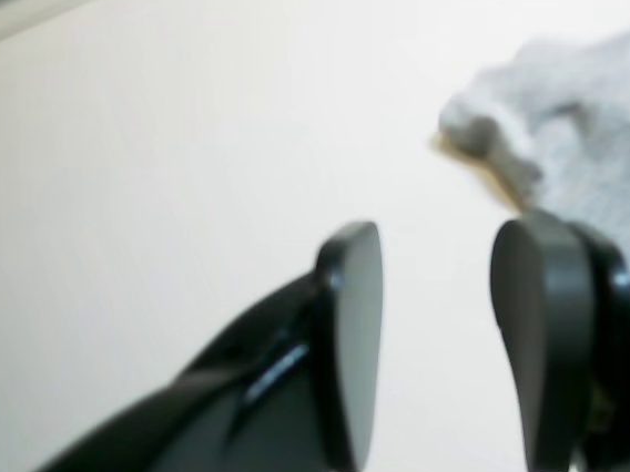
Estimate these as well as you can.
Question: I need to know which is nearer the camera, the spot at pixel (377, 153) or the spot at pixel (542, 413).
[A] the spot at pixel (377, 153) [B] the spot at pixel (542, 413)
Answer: [B]

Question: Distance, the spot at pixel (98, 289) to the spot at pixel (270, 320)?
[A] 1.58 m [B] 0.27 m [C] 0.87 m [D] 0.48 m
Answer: [B]

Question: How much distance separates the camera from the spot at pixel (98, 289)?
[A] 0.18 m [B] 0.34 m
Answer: [B]

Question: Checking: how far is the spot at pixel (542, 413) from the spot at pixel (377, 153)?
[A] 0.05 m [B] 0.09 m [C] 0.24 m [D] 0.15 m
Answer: [C]

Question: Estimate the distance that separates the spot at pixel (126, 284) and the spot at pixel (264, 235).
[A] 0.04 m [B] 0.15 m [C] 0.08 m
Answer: [C]

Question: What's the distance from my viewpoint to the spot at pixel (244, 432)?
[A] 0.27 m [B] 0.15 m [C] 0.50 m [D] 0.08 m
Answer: [D]

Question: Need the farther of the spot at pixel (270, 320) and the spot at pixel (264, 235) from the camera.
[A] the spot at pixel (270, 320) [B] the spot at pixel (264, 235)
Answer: [B]

